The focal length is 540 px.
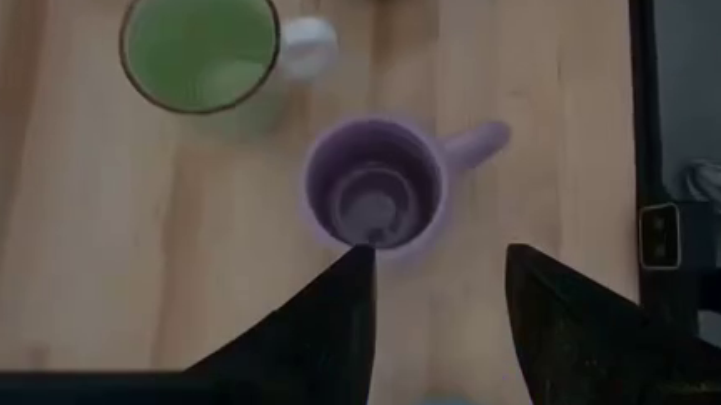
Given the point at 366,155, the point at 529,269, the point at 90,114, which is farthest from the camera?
the point at 90,114

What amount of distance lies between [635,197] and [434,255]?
6.14 inches

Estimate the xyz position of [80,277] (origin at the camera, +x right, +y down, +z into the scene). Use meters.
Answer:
(-0.192, 0.051, 0.388)

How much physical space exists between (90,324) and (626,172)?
396 mm

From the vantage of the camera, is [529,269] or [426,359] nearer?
[529,269]

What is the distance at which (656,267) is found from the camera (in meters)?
0.350

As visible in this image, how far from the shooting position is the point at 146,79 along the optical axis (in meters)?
0.305

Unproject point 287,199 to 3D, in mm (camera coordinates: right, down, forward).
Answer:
(-51, -3, 392)

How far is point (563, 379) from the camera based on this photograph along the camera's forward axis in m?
0.078

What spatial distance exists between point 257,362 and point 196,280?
0.341 metres

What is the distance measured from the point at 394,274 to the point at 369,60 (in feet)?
0.526

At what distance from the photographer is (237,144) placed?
39.9cm

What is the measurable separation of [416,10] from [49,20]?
278 mm

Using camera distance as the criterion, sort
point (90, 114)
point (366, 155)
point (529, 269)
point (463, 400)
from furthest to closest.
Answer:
point (90, 114), point (463, 400), point (366, 155), point (529, 269)

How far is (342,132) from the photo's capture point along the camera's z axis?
293 millimetres

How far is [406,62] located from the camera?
405mm

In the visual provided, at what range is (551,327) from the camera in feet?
0.264

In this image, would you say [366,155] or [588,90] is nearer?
[366,155]

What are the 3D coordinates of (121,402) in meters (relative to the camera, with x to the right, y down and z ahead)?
(-0.015, 0.013, 0.036)

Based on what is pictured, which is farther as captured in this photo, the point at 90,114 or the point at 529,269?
the point at 90,114

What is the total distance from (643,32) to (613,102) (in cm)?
6.6

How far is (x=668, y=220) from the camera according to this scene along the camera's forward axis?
34.0 cm

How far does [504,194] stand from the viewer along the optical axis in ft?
1.277
